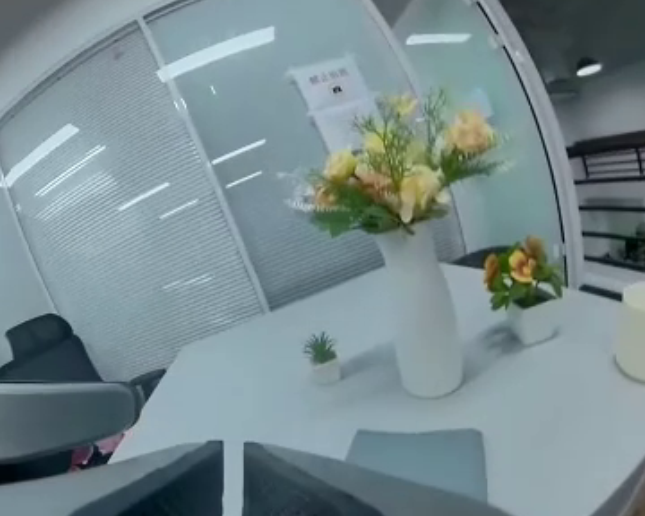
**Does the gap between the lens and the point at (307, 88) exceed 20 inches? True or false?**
True

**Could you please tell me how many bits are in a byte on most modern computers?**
Eight bits

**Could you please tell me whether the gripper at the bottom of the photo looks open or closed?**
The gripper looks nearly closed, with only a narrow gap between its two jaws.

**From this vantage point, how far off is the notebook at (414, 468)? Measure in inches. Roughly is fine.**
9 inches

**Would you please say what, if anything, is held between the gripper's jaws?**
The gripper does not appear to be holding anything.

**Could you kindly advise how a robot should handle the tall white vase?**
Grasp it gently around its body and keep it upright, so that it doesn't tip over or disturb the flowers.

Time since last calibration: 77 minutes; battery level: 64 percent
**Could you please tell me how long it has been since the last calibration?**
77 minutes

